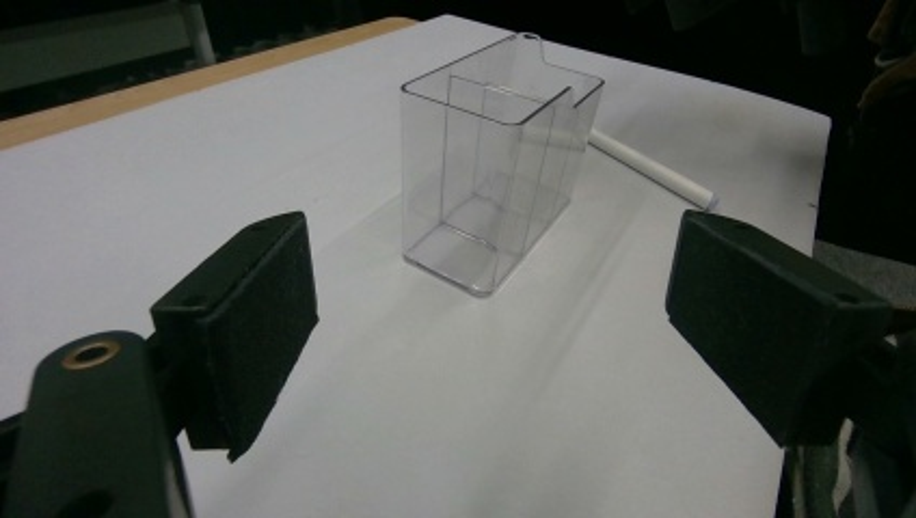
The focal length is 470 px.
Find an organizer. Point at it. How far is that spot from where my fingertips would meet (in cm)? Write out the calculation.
Where the fingertips would meet: pixel (499, 267), depth ≈ 11.2 cm
Organizer: pixel (493, 180), depth ≈ 21.3 cm
Forward = object depth − fingertip depth = 21.3 − 11.2 = 10.1 cm
Right of the fingertips ≈ 0.6 cm
Down from the fingertips ≈ -3.8 cm
Straight-line distance = √(forward² + right² + down²) = √(10.1² + 0.6² + (-3.8)²) = 10.8 cm
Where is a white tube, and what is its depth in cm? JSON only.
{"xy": [662, 175], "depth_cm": 36.0}
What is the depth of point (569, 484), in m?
0.185
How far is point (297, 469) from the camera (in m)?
0.182
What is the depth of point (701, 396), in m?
0.221
